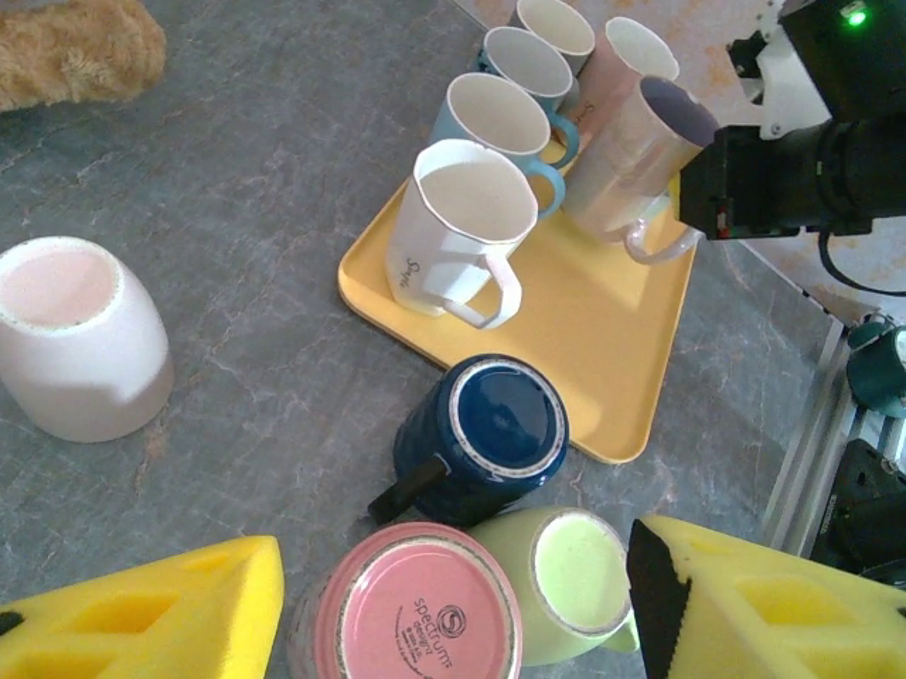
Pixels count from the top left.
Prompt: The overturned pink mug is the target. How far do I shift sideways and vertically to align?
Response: Left: 2.1 cm, down: 12.3 cm.

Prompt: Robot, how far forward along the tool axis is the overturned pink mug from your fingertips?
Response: ~7.6 cm.

